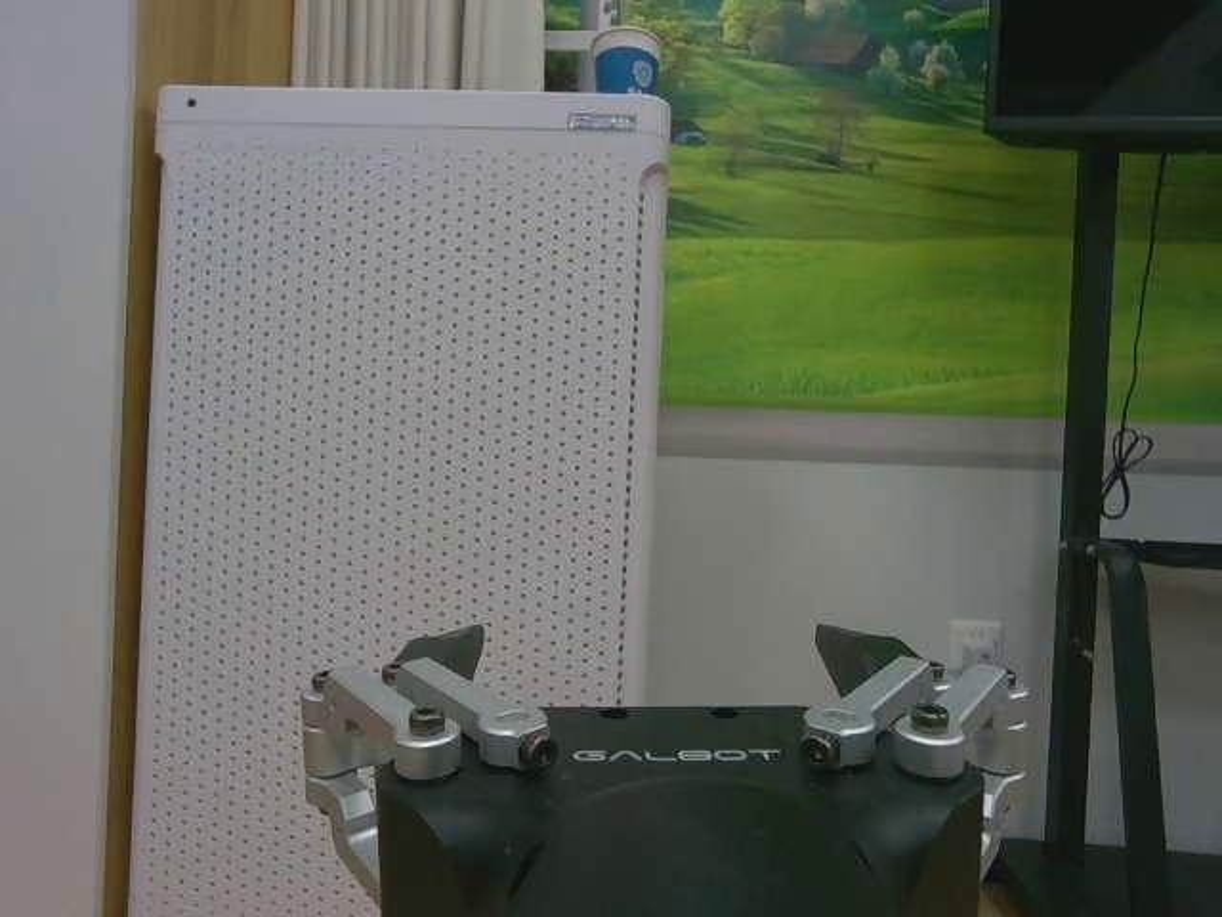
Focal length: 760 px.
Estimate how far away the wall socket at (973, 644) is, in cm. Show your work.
Physical size ≈ 8.8 cm
Endpoints: (949, 644), (1003, 644)
Size in pixels = 1003 - 949 = 54 px
Distance = focal length × physical size / size in pixels = 760 × 8.8 / 54 = 123.9 cm
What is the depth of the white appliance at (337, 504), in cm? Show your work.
Physical size ≈ 53.4 cm
Endpoints: (148, 498), (648, 515)
Size in pixels = √((648 - 148)² + (515 - 498)²) = 500 px
Distance = focal length × physical size / size in pixels = 760 × 53.4 / 500 = 81.2 cm
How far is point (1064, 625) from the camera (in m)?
1.125
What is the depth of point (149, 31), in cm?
81.4
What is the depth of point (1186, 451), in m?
1.228
